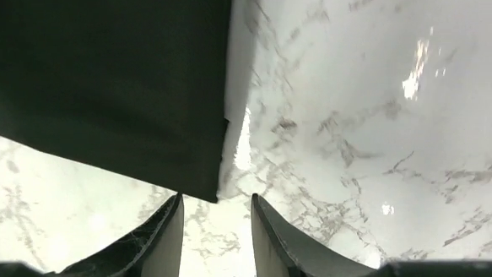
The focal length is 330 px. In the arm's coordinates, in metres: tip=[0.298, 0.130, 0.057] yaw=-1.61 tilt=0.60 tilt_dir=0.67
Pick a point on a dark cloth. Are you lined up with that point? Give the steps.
Dark cloth: pixel (89, 59)
Where the gripper would land, going straight down: (249, 164)
Offset right in the image ≈ -0.089 m
Offset up in the image ≈ 0.056 m
Image right, in the arm's axes = (cos(yaw), sin(yaw)) = (cos(-1.61), sin(-1.61)) = (-0.039, -0.999)
Image up, in the arm's axes = (-sin(yaw), cos(yaw)) = (0.999, -0.039)
Move = offset right * image right + offset up * image up = -0.089 * (-0.039, -0.999) + 0.056 * (0.999, -0.039) = (0.059, 0.087) m
Target = tip + move = (0.298, 0.130) + (0.059, 0.087) = (0.357, 0.217) m
Distance to move = sqrt(0.059^2 + 0.087^2) = 0.105 m
Lined up (within 0.02 m)? 0.105 >= 0.02, so no
